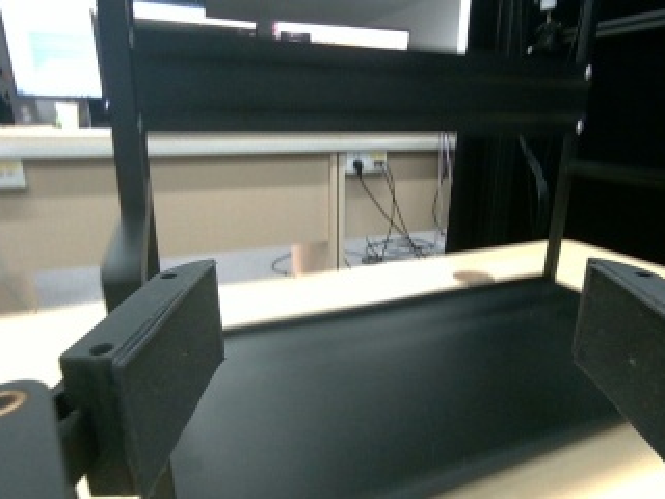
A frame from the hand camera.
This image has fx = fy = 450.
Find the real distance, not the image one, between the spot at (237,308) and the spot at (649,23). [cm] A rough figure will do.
approx. 113cm
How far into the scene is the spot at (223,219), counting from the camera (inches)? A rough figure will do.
approx. 59in
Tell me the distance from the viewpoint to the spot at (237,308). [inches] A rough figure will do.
approx. 15in
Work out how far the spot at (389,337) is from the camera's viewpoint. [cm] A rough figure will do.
approx. 30cm
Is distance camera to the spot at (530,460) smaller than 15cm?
nope
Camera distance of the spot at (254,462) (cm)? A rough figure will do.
approx. 20cm
